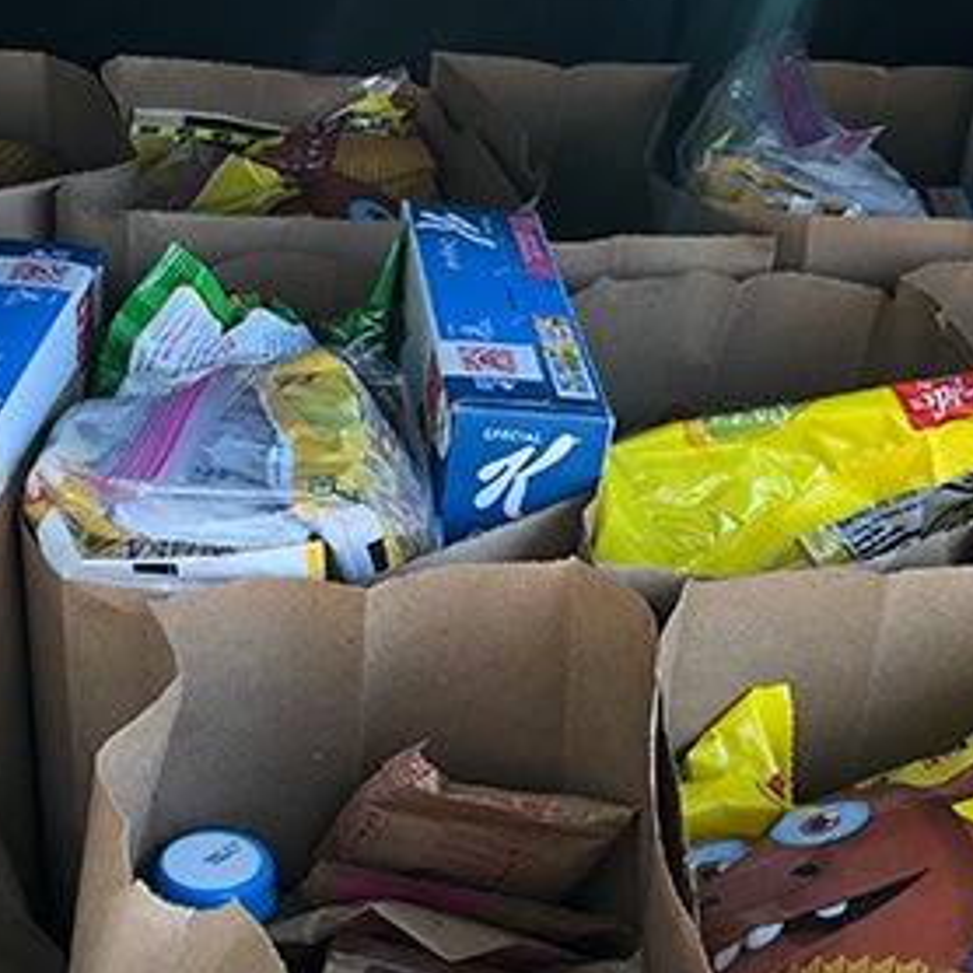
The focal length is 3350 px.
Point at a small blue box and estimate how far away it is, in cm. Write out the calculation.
Position in the image: (498, 369)
Edges: (456, 208), (530, 512)
Size in pixels = √((530 − 456)² + (512 − 208)²) = 313 px
Real size ≈ 11.8 cm
Distance from the camera = focal length × real size / size in pixels = 3350 × 11.8 / 313 = 126.3 cm
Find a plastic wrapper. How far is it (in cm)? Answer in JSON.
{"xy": [946, 908], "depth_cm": 111.6}
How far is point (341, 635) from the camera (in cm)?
118.7
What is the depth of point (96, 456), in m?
1.227
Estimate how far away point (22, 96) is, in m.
1.612
